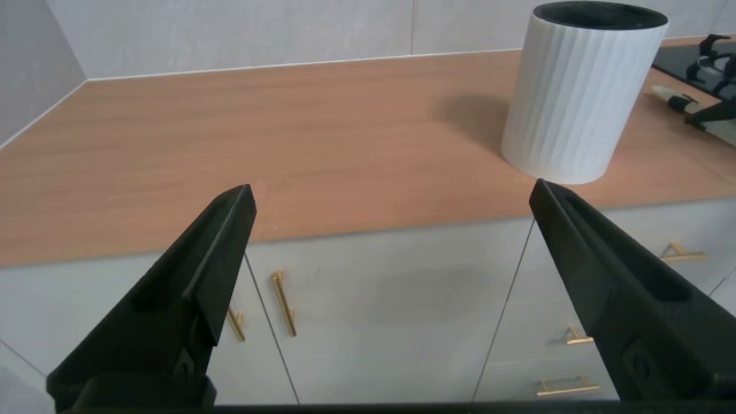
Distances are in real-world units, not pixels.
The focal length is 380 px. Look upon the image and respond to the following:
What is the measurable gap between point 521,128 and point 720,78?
0.569 metres

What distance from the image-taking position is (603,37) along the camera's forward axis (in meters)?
0.361

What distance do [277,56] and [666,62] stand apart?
85.1cm

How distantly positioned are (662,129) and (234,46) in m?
0.845

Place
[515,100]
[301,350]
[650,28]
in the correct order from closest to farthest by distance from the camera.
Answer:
[650,28] → [515,100] → [301,350]

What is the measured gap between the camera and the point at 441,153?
557 mm

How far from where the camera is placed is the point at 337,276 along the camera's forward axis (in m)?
0.502

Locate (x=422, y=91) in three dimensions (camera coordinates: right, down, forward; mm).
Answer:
(108, -234, 727)

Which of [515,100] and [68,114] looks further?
[68,114]

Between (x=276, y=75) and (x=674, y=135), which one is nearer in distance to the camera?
(x=674, y=135)

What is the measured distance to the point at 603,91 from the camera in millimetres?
394

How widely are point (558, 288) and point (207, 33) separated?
0.864 metres

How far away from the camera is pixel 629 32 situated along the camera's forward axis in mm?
354

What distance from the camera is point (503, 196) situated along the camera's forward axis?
1.569ft

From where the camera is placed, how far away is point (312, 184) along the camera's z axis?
1.681 feet

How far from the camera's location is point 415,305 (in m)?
0.582

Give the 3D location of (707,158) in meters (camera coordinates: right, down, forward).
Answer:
(0.486, -0.076, 0.527)
